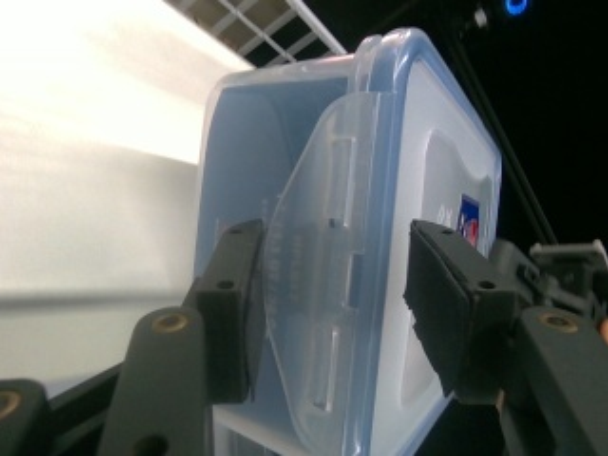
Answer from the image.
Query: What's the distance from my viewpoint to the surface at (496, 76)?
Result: 126 cm
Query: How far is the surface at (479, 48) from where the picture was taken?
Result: 130 cm
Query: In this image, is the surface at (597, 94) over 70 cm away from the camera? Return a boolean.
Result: True
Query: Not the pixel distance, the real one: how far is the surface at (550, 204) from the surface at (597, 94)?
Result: 32 cm
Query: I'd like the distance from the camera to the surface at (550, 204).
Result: 116 cm
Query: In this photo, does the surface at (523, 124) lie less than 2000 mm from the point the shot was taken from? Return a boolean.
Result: True
